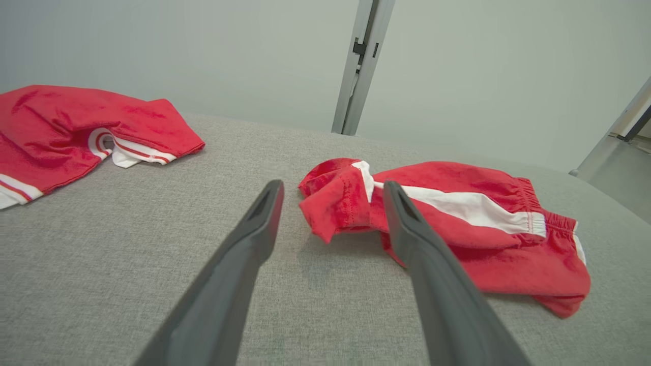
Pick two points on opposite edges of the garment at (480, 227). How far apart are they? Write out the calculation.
True size ~ 31.0 cm
Endpoints: (308, 173), (585, 261)
Size in the image = sqrt((585 - 308)**2 + (261 - 173)**2) = 291 px
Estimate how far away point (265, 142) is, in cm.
35.5
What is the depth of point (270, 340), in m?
0.157
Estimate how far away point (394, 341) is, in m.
0.171
